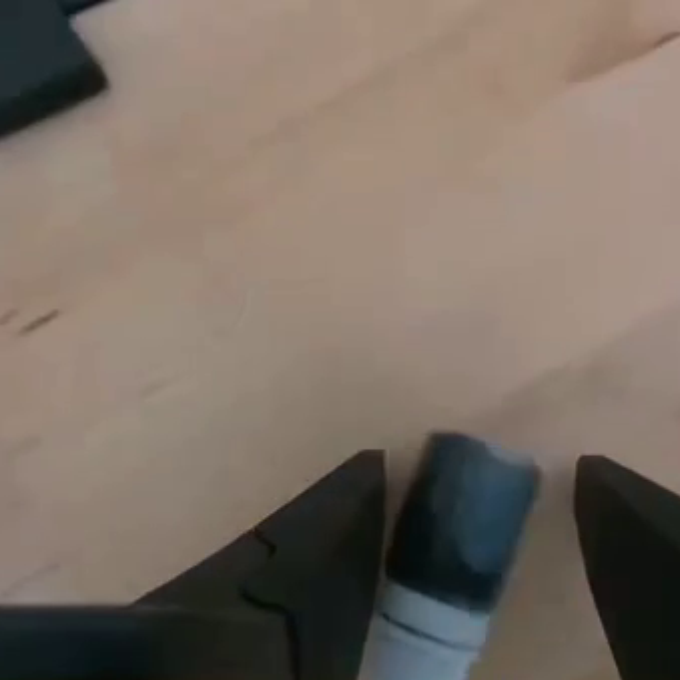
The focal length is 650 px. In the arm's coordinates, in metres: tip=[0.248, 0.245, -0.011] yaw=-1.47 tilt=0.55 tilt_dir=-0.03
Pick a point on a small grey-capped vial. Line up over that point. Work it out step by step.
Small grey-capped vial: at (468, 508)
Going straight down, the gripper lands at: (495, 475)
Error right in the picture: about -0.005 m
Error up in the picture: about -0.004 m
Picture right, in the arm's axes = (cos(yaw), sin(yaw)) = (cos(-1.47), sin(-1.47)) = (0.101, -0.995)
Picture up, in the arm's axes = (-sin(yaw), cos(yaw)) = (0.995, 0.101)
Move = error right * picture right + error up * picture up = -0.005 * (0.101, -0.995) + (-0.004) * (0.995, 0.101) = (-0.004, 0.005) m
Target = tip + move = (0.248, 0.245) + (-0.004, 0.005) = (0.244, 0.250) m
Length of the move = sqrt((-0.004)^2 + 0.005^2) = 0.006 m
Lined up before moving (within 0.02 m)? 0.006 < 0.02, so yes
